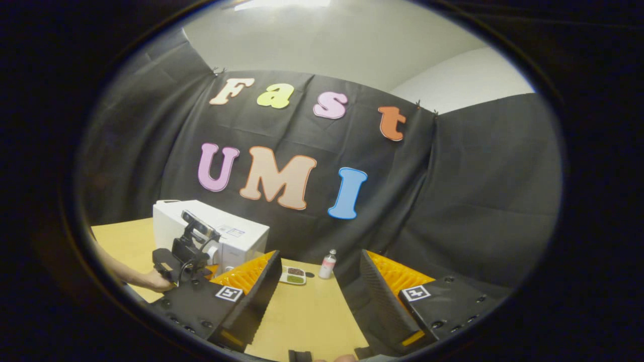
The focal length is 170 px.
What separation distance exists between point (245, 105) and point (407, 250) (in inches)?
52.95

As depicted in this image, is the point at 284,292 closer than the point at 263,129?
Yes

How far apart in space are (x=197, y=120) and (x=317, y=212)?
3.389 feet

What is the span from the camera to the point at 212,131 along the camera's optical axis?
743 mm

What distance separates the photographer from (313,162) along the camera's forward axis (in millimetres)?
802

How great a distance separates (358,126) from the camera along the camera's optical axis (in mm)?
821

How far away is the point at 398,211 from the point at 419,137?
1.755 ft

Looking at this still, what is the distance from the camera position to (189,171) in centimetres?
72.9

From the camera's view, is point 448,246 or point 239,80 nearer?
point 448,246

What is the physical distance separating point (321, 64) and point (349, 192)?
1761 mm

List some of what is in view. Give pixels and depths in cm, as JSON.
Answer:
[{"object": "microwave oven", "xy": [243, 232], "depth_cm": 50.6}, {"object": "bottle", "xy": [327, 264], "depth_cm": 67.7}, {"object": "food tray", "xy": [293, 275], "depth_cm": 64.5}]

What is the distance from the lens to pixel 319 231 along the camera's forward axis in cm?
82.2

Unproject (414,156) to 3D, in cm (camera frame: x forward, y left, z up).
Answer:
(81.4, -53.9, 19.1)

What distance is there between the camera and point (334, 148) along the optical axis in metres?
0.813

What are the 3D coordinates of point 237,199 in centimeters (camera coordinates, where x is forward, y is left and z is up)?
(77.5, 46.2, -9.0)

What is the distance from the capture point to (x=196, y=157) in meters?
0.734

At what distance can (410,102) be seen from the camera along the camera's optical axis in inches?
33.30

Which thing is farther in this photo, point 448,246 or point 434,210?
point 434,210
